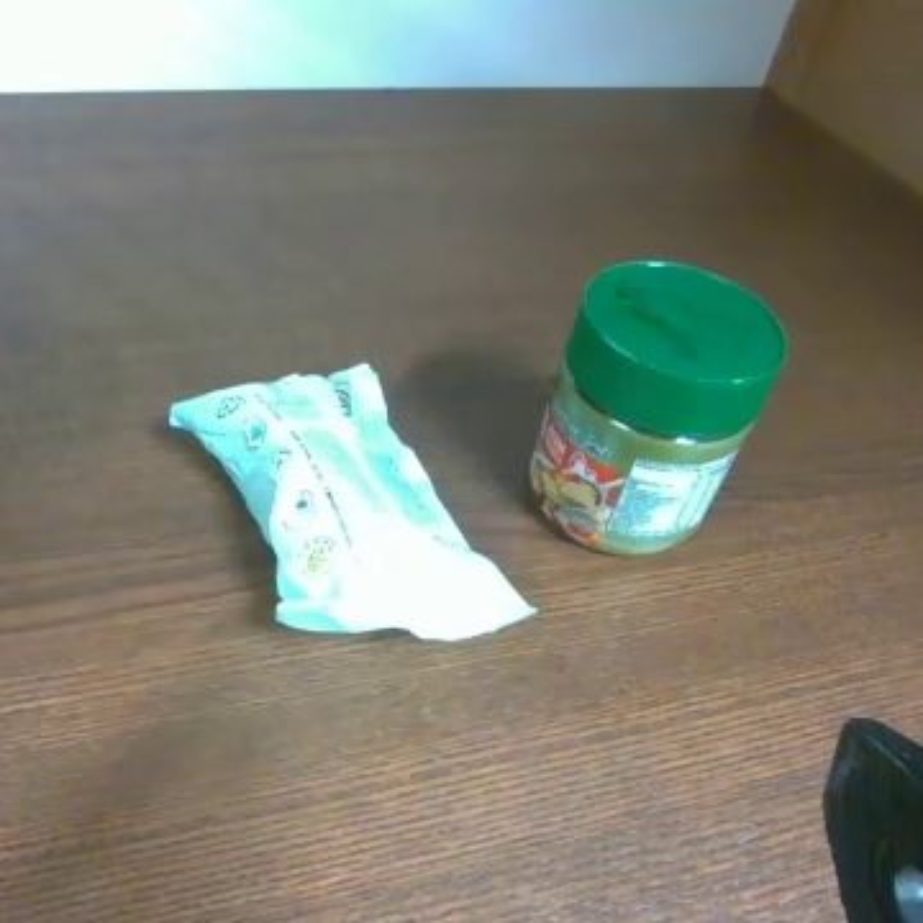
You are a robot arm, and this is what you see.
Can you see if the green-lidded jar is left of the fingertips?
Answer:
nope
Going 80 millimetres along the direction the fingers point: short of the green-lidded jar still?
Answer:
yep
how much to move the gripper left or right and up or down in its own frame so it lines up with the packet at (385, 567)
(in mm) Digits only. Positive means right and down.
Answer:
-6, 64
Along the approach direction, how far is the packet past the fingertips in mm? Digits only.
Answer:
145
